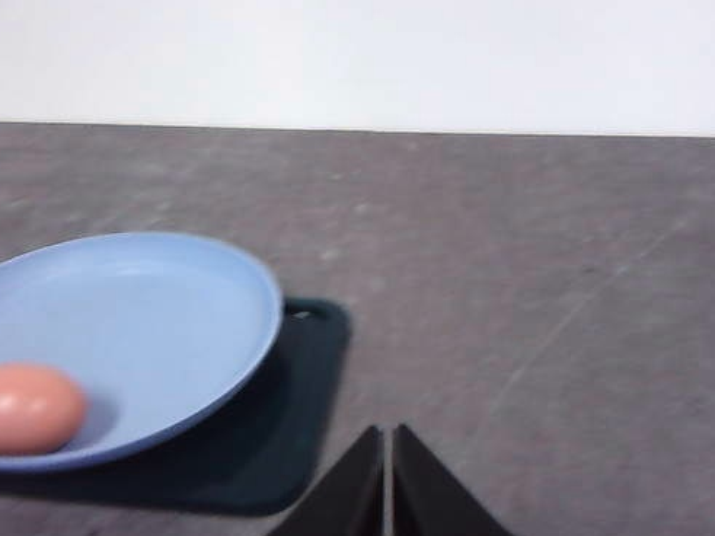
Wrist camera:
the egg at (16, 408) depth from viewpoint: 295 millimeters.
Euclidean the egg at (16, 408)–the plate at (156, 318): 118 millimeters.
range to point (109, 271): 437 millimeters.
